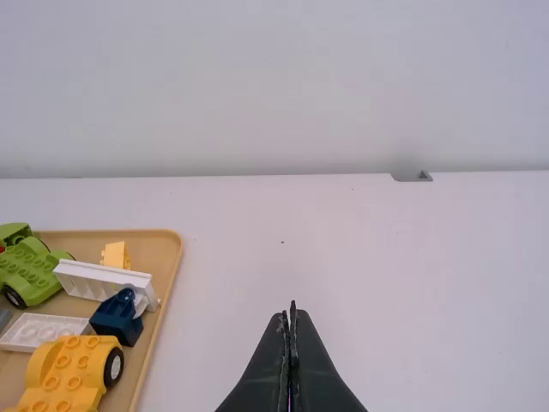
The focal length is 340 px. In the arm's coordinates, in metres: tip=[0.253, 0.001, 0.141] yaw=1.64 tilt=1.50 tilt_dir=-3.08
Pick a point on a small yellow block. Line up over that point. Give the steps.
Small yellow block: pixel (116, 255)
Where the gripper would land: below the picture
Gap right in the picture ~ -0.174 m
Gap up in the picture ~ 0.215 m
Picture right, in the arm's axes = (cos(yaw), sin(yaw)) = (cos(1.64), sin(1.64)) = (-0.069, 0.998)
Picture up, in the arm's axes = (-sin(yaw), cos(yaw)) = (-0.998, -0.069)
Move = gap right * picture right + gap up * picture up = -0.174 * (-0.069, 0.998) + 0.215 * (-0.998, -0.069) = (-0.203, -0.188) m
Target = tip + move = (0.253, 0.001) + (-0.203, -0.188) = (0.050, -0.187) m
Distance to move = sqrt((-0.203)**2 + (-0.188)**2) = 0.277 m
Lined up before the move (within 0.02 m)? 0.277 >= 0.02, so no
